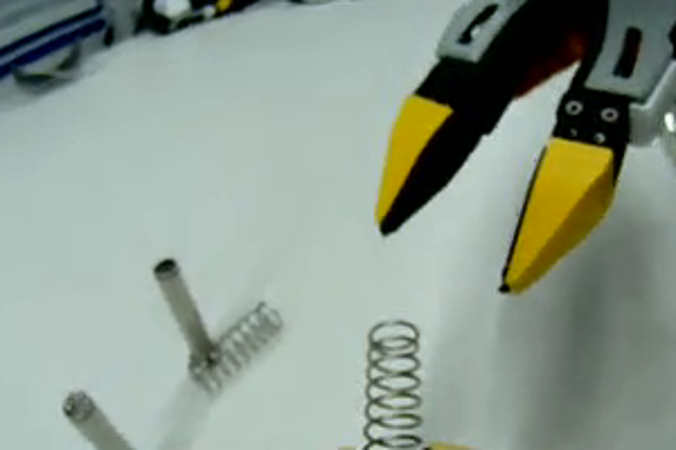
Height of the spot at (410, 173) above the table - 9.2 cm
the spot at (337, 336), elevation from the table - 0.0 cm
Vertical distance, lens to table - 17.0 cm
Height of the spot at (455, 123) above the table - 10.3 cm
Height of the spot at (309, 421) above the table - 0.0 cm
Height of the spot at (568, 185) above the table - 10.0 cm
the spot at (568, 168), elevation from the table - 10.4 cm
